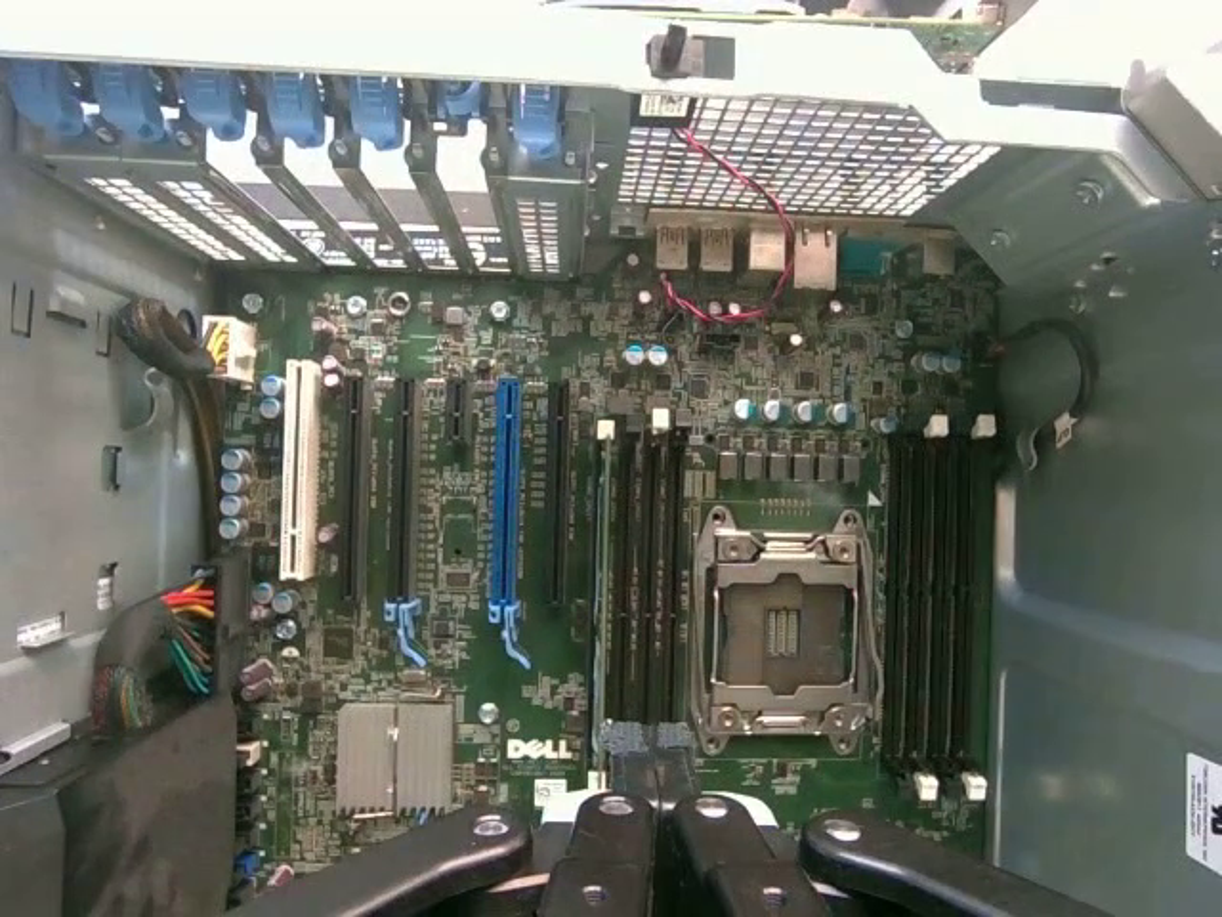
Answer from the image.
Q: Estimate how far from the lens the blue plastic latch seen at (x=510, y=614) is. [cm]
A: 29.9 centimeters
